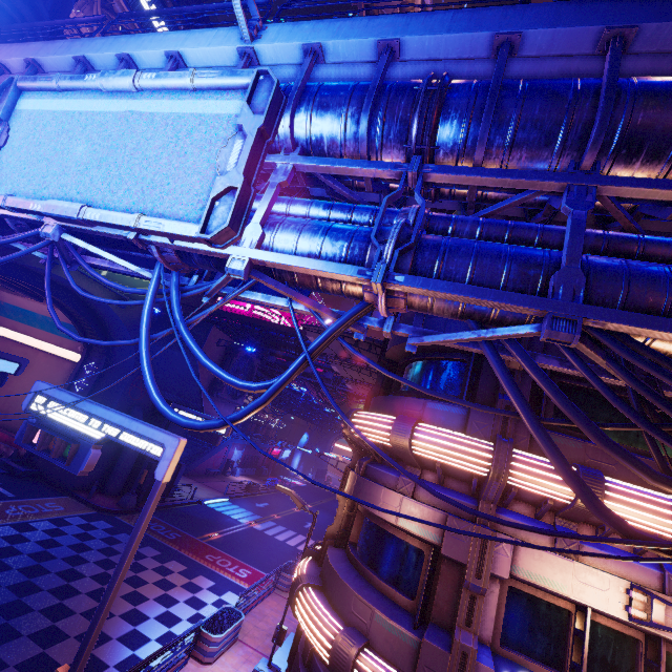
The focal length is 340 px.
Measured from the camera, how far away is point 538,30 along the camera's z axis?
5227mm

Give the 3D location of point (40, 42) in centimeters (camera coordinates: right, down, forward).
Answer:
(-814, -808, 925)

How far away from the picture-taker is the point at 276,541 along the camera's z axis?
26.7m

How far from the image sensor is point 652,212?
5789 mm

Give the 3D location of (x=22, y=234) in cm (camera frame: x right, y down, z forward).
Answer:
(-762, -246, 817)

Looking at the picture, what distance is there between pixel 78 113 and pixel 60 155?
98 cm

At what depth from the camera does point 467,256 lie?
17.1 ft

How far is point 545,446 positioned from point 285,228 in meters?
5.48

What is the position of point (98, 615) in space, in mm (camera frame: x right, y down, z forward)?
(-4949, 5823, 6992)

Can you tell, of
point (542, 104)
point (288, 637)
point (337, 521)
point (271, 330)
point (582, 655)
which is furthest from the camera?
point (271, 330)

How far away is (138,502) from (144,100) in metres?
25.4

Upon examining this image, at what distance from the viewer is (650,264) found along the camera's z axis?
4.69 metres

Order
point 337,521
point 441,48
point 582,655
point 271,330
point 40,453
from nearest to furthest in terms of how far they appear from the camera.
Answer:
point 441,48 → point 582,655 → point 40,453 → point 337,521 → point 271,330

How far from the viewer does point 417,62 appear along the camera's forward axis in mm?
6234

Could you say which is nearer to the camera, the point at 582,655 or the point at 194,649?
the point at 582,655

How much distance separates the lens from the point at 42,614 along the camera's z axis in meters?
11.6

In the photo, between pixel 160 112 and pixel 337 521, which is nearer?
pixel 160 112

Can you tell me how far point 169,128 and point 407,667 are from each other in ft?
36.5

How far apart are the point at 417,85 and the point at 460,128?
1.15 meters

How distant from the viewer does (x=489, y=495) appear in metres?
7.24

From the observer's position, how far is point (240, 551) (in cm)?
2236

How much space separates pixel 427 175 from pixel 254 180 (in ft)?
9.54

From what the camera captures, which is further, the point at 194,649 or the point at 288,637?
the point at 288,637
